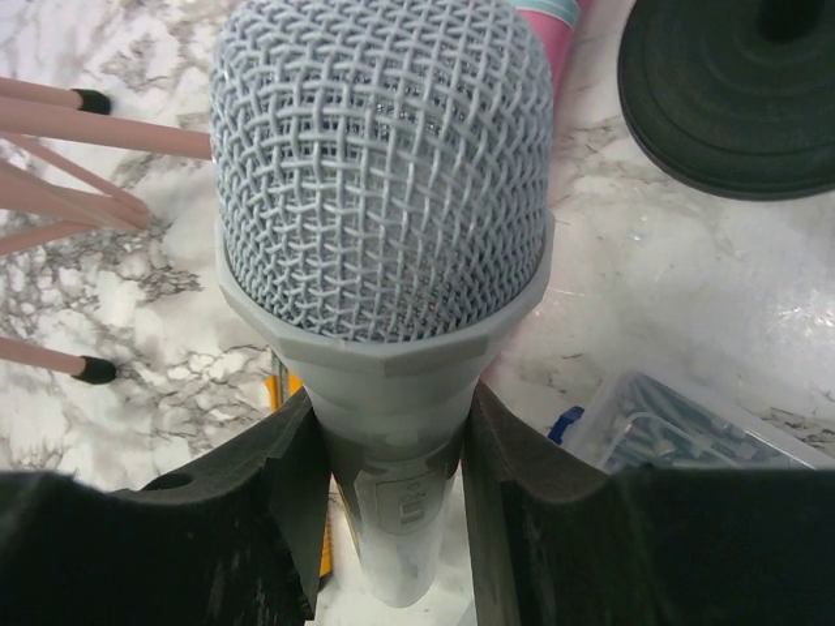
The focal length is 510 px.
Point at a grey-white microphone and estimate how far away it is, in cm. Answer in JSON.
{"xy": [381, 127], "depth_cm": 5.9}
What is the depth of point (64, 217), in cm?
30.1
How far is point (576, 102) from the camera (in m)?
0.22
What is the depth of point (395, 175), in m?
0.06
